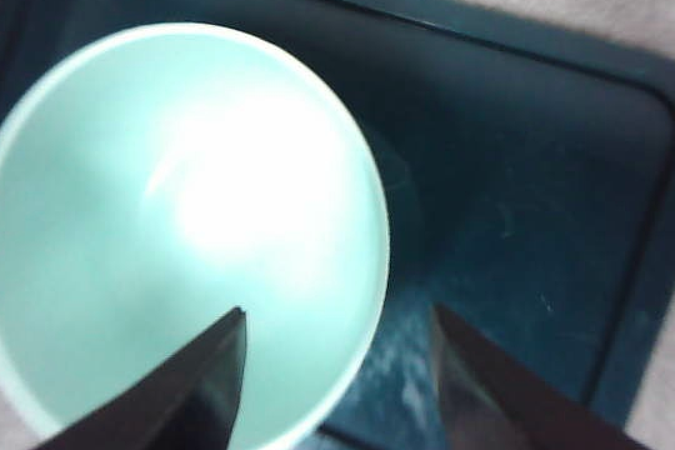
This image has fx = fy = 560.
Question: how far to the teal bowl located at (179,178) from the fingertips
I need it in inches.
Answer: 4.1 in

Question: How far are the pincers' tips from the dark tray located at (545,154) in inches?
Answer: 4.0 in

